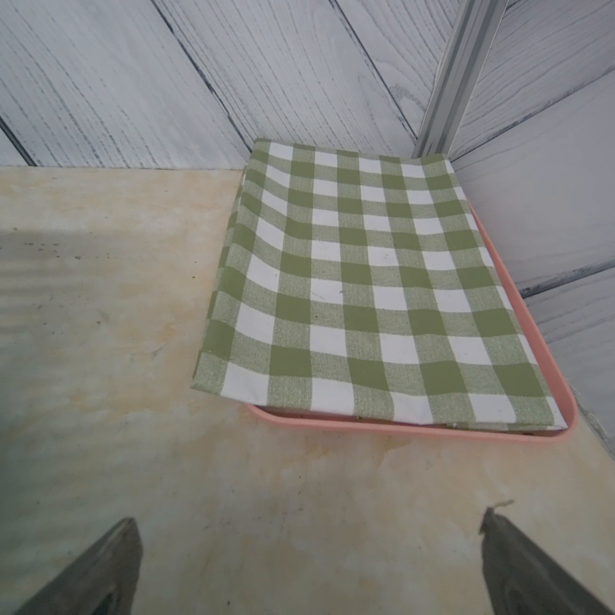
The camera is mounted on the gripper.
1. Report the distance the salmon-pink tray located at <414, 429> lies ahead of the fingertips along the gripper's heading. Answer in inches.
Something like 3.2 inches.
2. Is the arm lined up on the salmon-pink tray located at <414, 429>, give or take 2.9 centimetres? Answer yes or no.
No
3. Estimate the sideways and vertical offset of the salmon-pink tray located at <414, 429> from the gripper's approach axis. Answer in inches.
Go 2.1 inches to the right and 1.7 inches down.
